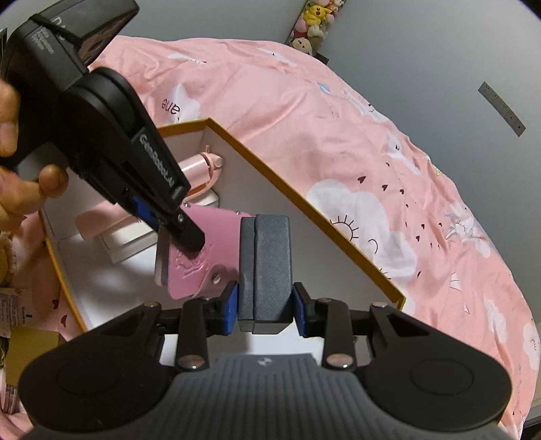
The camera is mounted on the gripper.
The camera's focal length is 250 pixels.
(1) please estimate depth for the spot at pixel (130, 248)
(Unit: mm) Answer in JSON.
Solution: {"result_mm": 242}
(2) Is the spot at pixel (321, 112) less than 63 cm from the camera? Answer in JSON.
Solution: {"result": true}
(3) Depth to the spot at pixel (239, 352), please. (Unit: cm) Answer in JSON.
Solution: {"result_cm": 24}
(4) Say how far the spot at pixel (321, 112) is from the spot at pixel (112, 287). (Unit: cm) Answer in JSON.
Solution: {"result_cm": 42}
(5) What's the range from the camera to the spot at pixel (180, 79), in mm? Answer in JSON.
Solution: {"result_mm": 350}
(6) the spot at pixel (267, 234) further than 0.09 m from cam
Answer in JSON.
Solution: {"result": true}
